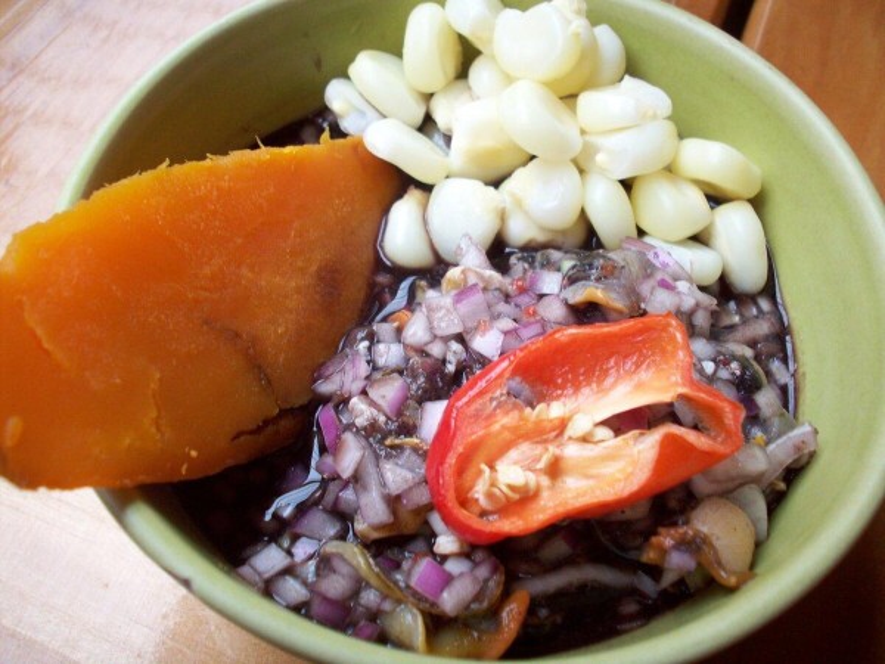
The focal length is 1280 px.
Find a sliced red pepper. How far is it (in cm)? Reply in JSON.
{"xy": [559, 430], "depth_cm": 19.3}
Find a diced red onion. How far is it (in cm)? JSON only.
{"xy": [372, 493], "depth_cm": 19.5}
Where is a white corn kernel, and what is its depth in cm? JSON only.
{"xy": [630, 149], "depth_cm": 22.2}
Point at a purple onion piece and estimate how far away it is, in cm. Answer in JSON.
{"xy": [319, 524], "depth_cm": 20.2}
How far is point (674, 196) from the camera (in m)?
0.224
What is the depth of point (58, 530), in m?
0.221
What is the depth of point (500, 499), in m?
0.186
